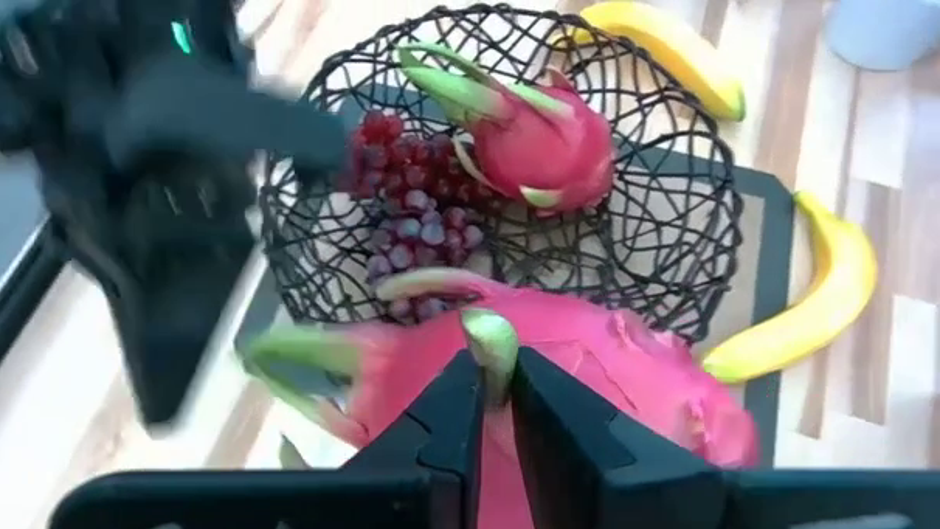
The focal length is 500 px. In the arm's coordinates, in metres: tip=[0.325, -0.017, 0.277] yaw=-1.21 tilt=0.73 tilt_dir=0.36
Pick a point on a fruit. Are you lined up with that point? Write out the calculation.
Fruit: at (801, 331)
Spot straight below the gripper: (495, 372)
Error right in the picture: about 0.248 m
Error up in the picture: about 0.083 m
Picture right, in the arm's axes = (cos(yaw), sin(yaw)) = (cos(-1.21), sin(-1.21)) = (0.353, -0.936)
Picture up, in the arm's axes = (-sin(yaw), cos(yaw)) = (0.936, 0.353)
Move = error right * picture right + error up * picture up = 0.248 * (0.353, -0.936) + 0.083 * (0.936, 0.353) = (0.165, -0.203) m
Goal = tip + move = (0.325, -0.017) + (0.165, -0.203) = (0.490, -0.220) m
Length of the move = sqrt(0.165^2 + (-0.203)^2) = 0.262 m
Lined up (within 0.02 m)? 0.262 >= 0.02, so no
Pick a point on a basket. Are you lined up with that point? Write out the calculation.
Basket: at (638, 253)
Spot straight below the gripper: (495, 372)
Error right in the picture: about 0.146 m
Error up in the picture: about 0.158 m
Picture right, in the arm's axes = (cos(yaw), sin(yaw)) = (cos(-1.21), sin(-1.21)) = (0.353, -0.936)
Picture up, in the arm's axes = (-sin(yaw), cos(yaw)) = (0.936, 0.353)
Move = error right * picture right + error up * picture up = 0.146 * (0.353, -0.936) + 0.158 * (0.936, 0.353) = (0.199, -0.081) m
Goal = tip + move = (0.325, -0.017) + (0.199, -0.081) = (0.524, -0.098) m
Length of the move = sqrt(0.199^2 + (-0.081)^2) = 0.215 m
Lined up (within 0.02 m)? 0.215 >= 0.02, so no
